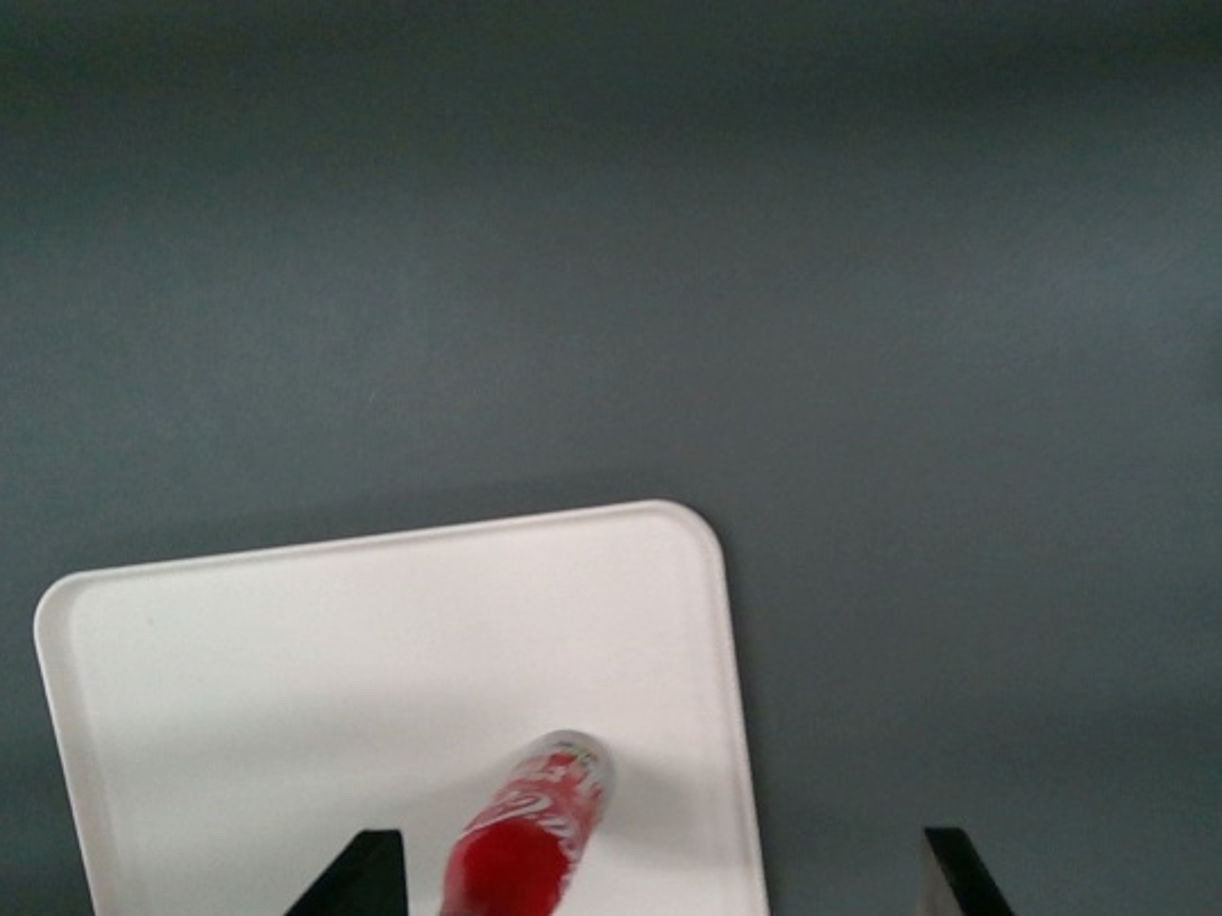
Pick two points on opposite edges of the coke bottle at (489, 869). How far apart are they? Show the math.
True span ≈ 4.7 cm
Endpoints: (451, 850), (559, 904)
Apparent span = √((559 − 451)² + (904 − 850)²) = 121 px
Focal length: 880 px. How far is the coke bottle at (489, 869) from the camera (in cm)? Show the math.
Distance from the camera = focal length × true span ÷ apparent span = 880 × 4.7 ÷ 121 = 34.2 cm
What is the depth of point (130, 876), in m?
0.486
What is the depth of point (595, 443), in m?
0.448
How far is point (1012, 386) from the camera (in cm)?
43.4
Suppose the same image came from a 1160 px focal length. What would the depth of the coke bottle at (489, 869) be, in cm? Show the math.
Distance from the camera = focal length × true span ÷ apparent span = 1160 × 4.7 ÷ 121 = 45.1 cm
